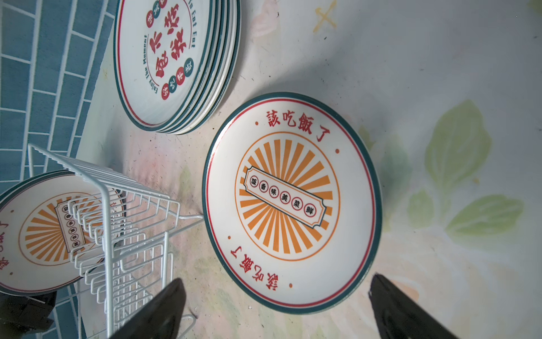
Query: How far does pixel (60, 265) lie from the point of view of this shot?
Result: 31 centimeters, roughly.
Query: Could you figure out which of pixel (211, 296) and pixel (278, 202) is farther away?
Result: Pixel (211, 296) is further away.
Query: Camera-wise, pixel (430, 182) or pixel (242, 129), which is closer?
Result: Going with pixel (430, 182).
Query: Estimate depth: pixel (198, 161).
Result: Somewhere near 27 centimeters.
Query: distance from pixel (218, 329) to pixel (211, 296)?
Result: Straight line: 4 centimeters.
